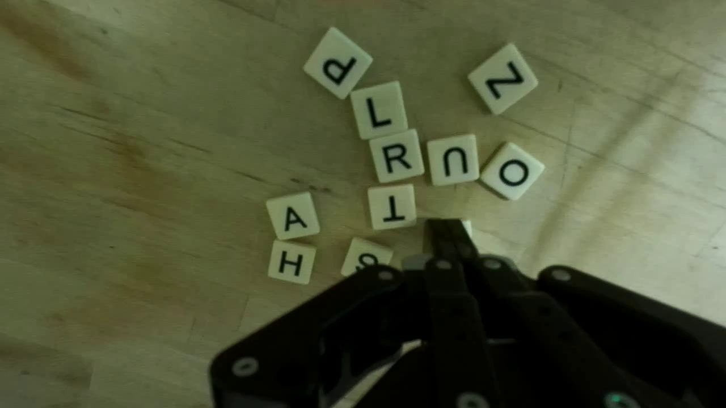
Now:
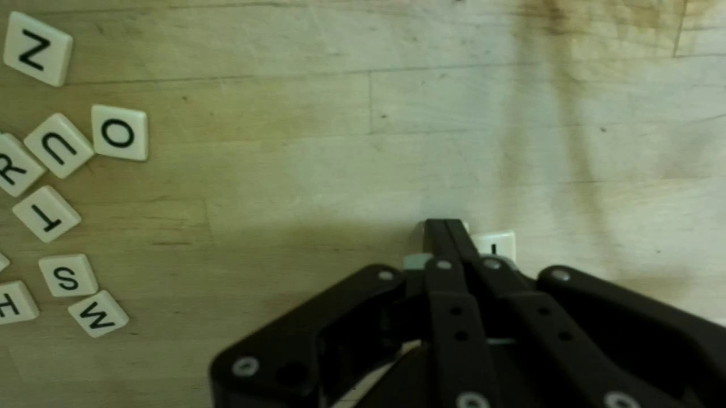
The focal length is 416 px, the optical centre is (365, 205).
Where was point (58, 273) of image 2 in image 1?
[363, 258]
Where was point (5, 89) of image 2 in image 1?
[441, 93]
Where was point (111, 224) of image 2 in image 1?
hidden
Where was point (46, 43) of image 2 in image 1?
[519, 80]
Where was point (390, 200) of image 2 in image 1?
hidden
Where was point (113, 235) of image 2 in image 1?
hidden
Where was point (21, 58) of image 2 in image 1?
[488, 82]
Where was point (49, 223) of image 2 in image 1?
[392, 216]
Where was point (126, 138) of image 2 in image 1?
[517, 180]
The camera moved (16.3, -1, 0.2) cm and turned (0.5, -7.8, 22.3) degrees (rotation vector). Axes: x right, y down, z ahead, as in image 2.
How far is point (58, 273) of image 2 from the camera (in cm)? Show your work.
Same point in image 1: (363, 258)
Lens distortion: small
Corrected for the turn = (363, 258) rotated by (-0.5, 7.8, -22.3) degrees = (440, 248)
Disparity in x = 440 - 58 = 382 px
Pixels from centre = 440 - 365 = 75 px
Depth = (focal length · move right - pixels from centre · move ahead) / disparity = (416 · 16.3 - 75 · 0.2) / 382 = (6780.8 - 15) / 382 = 6765.8 / 382 = 17.7 cm
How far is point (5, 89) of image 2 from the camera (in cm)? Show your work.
Same point in image 1: (441, 93)
Lens distortion: small
Corrected for the turn = (441, 93) rotated by (-0.5, 7.8, -22.3) degrees = (450, 62)
Disparity in x = 450 - 5 = 445 px
Pixels from centre = 450 - 365 = 85 px
Depth = (focal length · move right - pixels from centre · move ahead) / disparity = (416 · 16.3 - 85 · 0.2) / 445 = (6780.8 - 17) / 445 = 6763.8 / 445 = 15.2 cm
